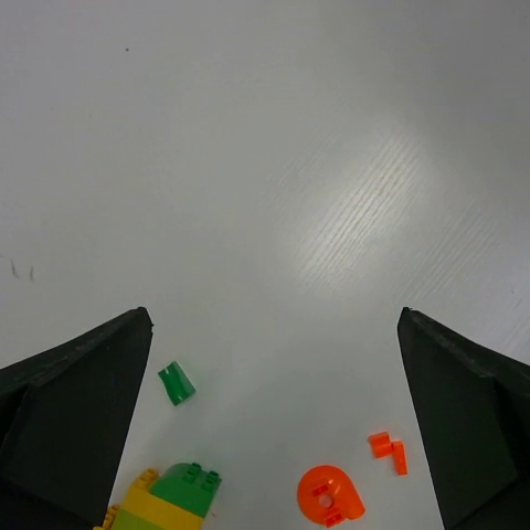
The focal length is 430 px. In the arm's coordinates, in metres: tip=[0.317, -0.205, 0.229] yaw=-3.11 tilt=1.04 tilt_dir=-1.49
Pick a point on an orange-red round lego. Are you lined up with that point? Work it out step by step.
Orange-red round lego: pixel (328, 497)
Where the gripper would land if it went straight down: (303, 331)
Error right in the image ≈ 0.019 m
Error up in the image ≈ -0.133 m
Image right, in the arm's axes = (cos(yaw), sin(yaw)) = (cos(-3.11), sin(-3.11)) = (-1.000, -0.032)
Image up, in the arm's axes = (-sin(yaw), cos(yaw)) = (0.032, -1.000)
Move = error right × image right + error up × image up = 0.019 × (-1.000, -0.032) + (-0.133) × (0.032, -1.000) = (-0.023, 0.132) m
New position = tip + move = (0.317, -0.205) + (-0.023, 0.132) = (0.294, -0.073) m
Distance to move = √((-0.023)² + 0.132²) = 0.134 m
Lined up (within 0.02 m)? 0.134 ≥ 0.02, so no
